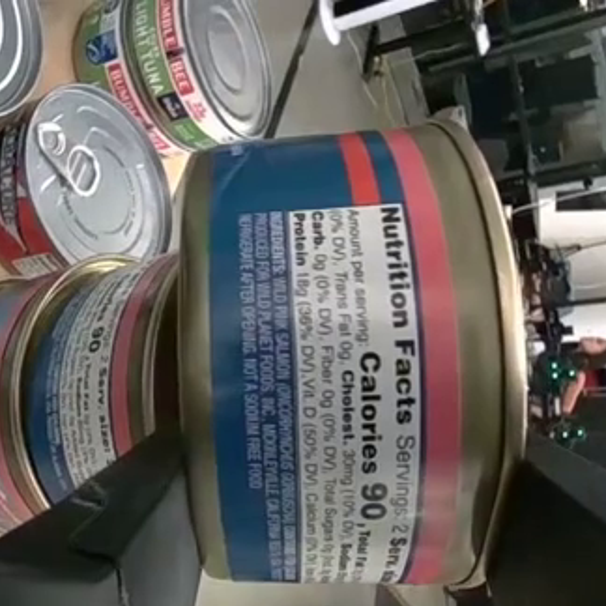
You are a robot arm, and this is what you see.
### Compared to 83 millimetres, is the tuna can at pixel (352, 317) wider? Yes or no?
No

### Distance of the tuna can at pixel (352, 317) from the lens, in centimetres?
Approx. 8.2 centimetres

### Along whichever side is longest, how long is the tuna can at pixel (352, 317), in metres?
Approx. 0.069 metres

